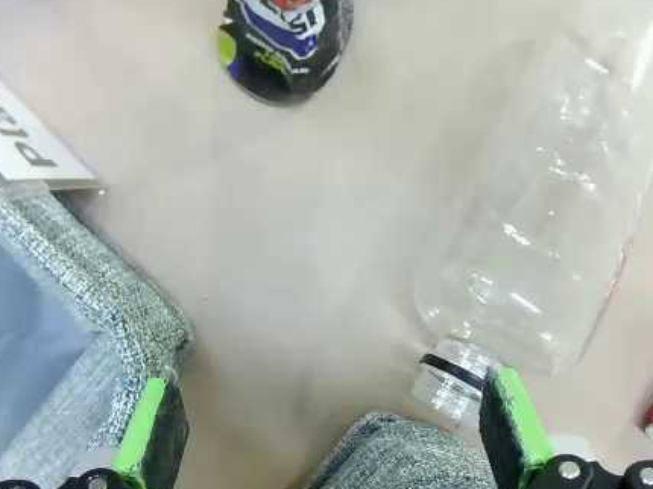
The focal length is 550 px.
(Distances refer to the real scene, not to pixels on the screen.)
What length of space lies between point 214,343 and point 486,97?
0.630ft

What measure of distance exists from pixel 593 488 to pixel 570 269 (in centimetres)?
21.3

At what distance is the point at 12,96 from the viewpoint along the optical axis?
236mm

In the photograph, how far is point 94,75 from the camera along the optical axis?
254 millimetres

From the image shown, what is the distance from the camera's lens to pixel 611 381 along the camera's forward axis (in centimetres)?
28.0

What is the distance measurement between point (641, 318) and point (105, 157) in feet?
1.010

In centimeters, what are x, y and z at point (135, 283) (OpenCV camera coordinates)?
(-7.2, 1.5, 19.9)

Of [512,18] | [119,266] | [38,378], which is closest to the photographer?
[119,266]

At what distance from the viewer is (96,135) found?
0.251 meters

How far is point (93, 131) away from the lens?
251 millimetres

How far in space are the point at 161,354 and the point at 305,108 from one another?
0.149 m

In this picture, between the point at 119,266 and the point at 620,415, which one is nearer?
the point at 119,266

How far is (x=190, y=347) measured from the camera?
0.245m

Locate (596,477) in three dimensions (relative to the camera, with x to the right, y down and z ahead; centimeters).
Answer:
(5.3, 4.5, 9.2)

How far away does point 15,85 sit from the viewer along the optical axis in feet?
0.808

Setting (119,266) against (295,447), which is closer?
(119,266)

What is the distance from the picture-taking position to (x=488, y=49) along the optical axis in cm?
29.2
